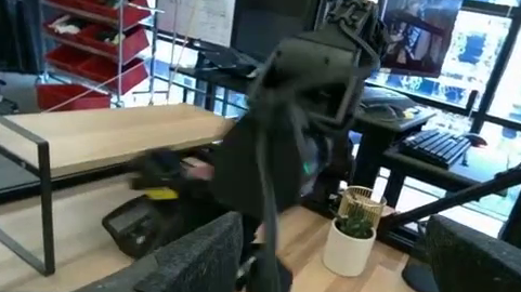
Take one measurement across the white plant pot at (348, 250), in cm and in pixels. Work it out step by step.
Physical size ≈ 7.1 cm
Opposite edges: (326, 245), (368, 255)
Size in pixels = sqrt((368 - 326)^2 + (255 - 245)^2) = 43 px
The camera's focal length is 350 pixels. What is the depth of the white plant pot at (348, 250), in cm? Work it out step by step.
Distance = focal length * physical size / size in pixels = 350 * 7.1 / 43 = 57.8 cm
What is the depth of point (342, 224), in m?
0.59
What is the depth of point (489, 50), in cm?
284.6
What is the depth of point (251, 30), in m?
3.40
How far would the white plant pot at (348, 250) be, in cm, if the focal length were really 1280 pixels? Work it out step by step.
Distance = focal length * physical size / size in pixels = 1280 * 7.1 / 43 = 211.3 cm
